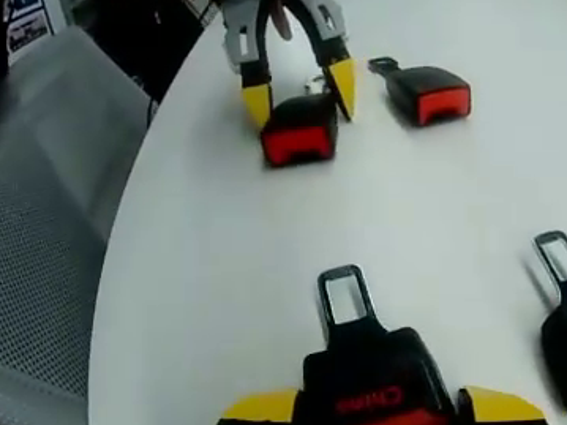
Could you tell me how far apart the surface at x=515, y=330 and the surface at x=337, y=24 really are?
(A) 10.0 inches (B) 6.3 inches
(A)
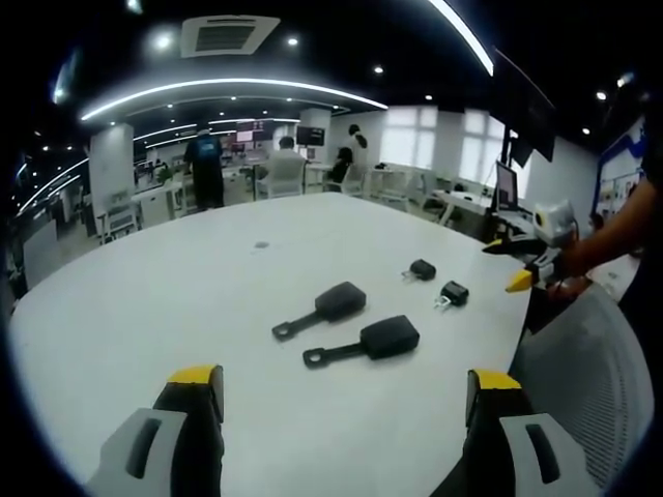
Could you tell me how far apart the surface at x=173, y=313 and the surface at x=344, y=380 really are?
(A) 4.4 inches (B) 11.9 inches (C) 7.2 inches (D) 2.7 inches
(B)
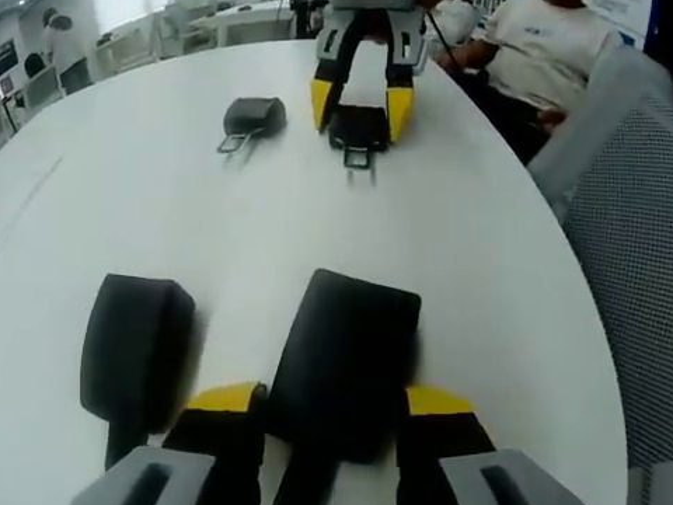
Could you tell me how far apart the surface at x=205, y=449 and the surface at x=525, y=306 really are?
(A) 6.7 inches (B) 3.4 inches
(A)
